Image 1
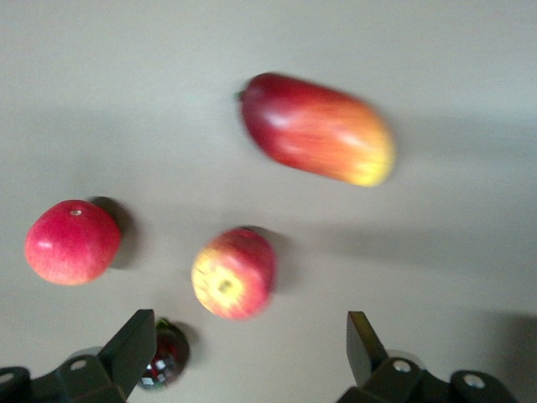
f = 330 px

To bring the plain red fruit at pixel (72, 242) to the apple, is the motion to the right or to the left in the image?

right

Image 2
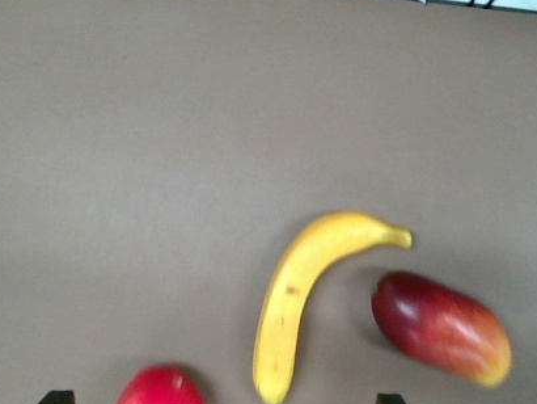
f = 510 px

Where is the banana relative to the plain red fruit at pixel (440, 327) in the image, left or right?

left

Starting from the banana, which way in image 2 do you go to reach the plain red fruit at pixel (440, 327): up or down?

down

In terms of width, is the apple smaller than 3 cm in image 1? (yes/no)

no

